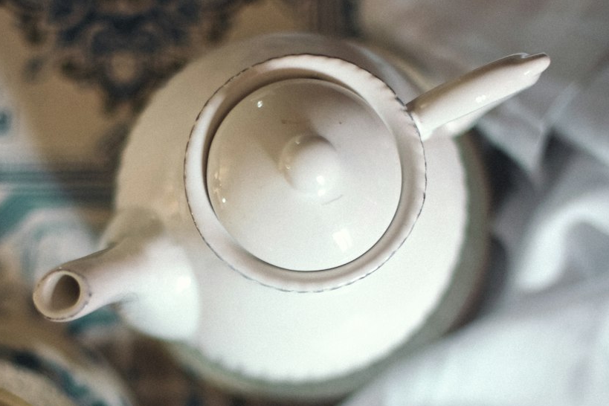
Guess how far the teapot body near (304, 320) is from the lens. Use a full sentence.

In camera coordinates, the teapot body near (304, 320) has a depth of 22.5 inches.

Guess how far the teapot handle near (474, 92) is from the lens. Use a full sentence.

In camera coordinates, the teapot handle near (474, 92) has a depth of 20.8 inches.

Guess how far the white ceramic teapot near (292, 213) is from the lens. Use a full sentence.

In camera coordinates, the white ceramic teapot near (292, 213) has a depth of 20.3 inches.

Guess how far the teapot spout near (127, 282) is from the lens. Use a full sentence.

In camera coordinates, the teapot spout near (127, 282) has a depth of 21.4 inches.

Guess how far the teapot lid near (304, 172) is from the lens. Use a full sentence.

In camera coordinates, the teapot lid near (304, 172) has a depth of 19.7 inches.

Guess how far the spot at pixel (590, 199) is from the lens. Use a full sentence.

In camera coordinates, the spot at pixel (590, 199) has a depth of 26.7 inches.

